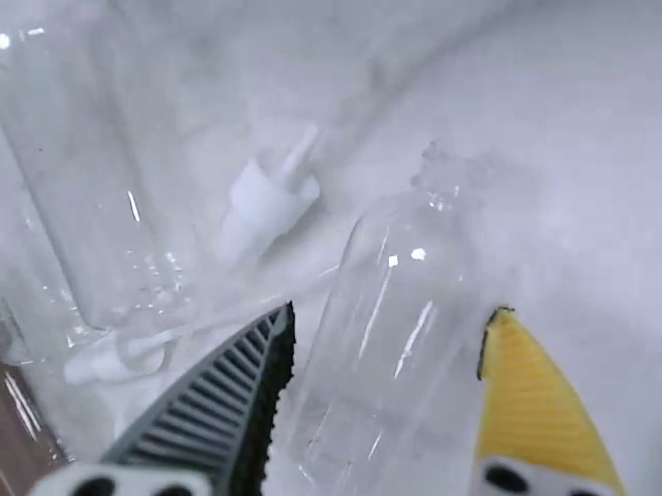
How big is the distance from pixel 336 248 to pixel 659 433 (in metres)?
0.130

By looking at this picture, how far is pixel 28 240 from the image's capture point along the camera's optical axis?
215 mm

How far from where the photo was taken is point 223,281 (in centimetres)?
19.2

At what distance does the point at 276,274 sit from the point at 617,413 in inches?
5.22

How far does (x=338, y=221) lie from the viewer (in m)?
0.167

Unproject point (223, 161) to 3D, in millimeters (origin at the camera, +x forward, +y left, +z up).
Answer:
(171, 40, 32)

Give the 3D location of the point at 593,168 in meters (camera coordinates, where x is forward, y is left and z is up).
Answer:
(0.136, -0.076, 0.024)

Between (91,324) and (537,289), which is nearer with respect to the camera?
(537,289)

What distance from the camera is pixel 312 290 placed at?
18.0cm

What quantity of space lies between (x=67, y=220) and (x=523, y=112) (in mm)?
186

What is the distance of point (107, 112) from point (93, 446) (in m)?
0.174

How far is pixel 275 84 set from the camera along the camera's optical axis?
0.154 meters

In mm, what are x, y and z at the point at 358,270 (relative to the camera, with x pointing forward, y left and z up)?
(171, -10, -7)

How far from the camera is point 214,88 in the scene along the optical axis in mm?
161

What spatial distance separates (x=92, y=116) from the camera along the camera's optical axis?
179 millimetres

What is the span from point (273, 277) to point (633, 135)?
5.01 inches

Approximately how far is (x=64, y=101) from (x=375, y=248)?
0.434 ft

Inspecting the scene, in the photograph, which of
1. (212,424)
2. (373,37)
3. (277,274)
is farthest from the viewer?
(277,274)

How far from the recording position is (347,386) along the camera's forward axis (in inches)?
7.56

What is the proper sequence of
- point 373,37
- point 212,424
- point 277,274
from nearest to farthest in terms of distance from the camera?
point 212,424 → point 373,37 → point 277,274

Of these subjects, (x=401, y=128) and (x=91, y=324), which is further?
(x=91, y=324)

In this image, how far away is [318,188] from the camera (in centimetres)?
16.0

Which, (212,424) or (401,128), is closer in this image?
(212,424)
